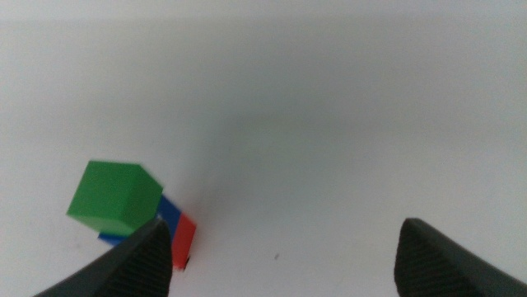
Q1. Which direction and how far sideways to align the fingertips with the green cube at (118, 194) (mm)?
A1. Compared with the fingertips, the green cube at (118, 194) sits off to the side by 123 mm to the left.

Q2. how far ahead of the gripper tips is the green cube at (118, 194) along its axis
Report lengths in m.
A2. Depth-wise, along the approach, the green cube at (118, 194) lies in front of the fingers by 0.164 m.

